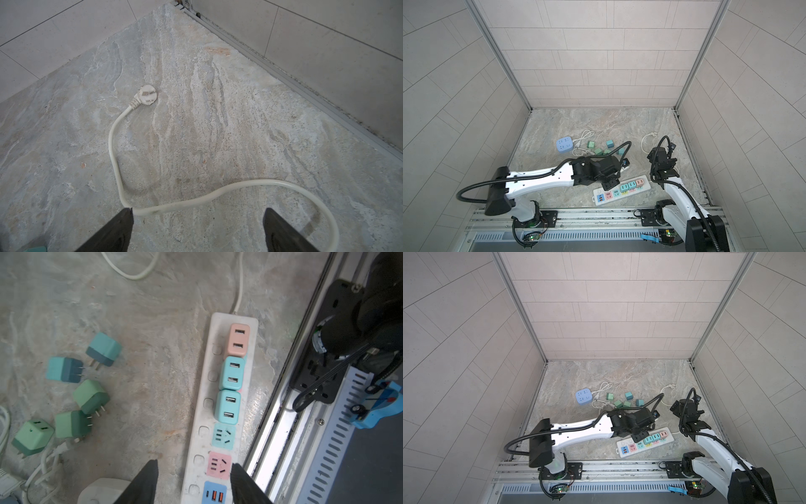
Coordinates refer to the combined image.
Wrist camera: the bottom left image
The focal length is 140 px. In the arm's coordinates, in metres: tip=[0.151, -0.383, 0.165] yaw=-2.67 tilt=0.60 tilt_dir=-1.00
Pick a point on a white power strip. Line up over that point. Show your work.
White power strip: pixel (219, 320)
Going straight down, the gripper lands at: (199, 432)
Gap right in the picture ≈ 0.037 m
Gap up in the picture ≈ 0.172 m
Picture right, in the arm's axes = (cos(yaw), sin(yaw)) = (cos(-2.67), sin(-2.67)) = (-0.891, -0.454)
Picture up, in the arm's axes = (-sin(yaw), cos(yaw)) = (0.454, -0.891)
Move = gap right × picture right + gap up × picture up = 0.037 × (-0.891, -0.454) + 0.172 × (0.454, -0.891) = (0.045, -0.170) m
Goal = tip + move = (0.151, -0.383) + (0.045, -0.170) = (0.196, -0.553) m
Length of the move = √(0.045² + (-0.170)²) = 0.176 m
Already lined up (within 0.02 m)? 0.176 ≥ 0.02, so no
